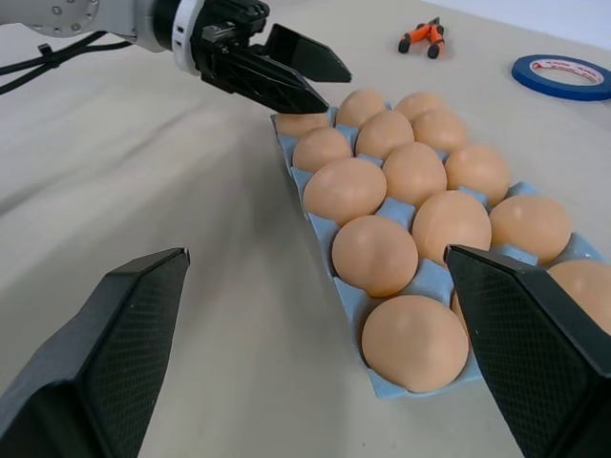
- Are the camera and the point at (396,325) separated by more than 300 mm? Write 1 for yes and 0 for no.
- 0
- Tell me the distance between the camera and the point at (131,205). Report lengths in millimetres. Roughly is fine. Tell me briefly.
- Depth: 272 mm.
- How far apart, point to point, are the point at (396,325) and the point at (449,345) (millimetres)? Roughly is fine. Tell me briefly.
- Looks like 21 mm.
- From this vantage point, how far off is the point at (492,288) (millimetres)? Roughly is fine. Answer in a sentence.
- I'd estimate 80 mm.
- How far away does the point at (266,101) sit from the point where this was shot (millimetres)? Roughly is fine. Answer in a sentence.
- The point at (266,101) sits about 251 mm away.
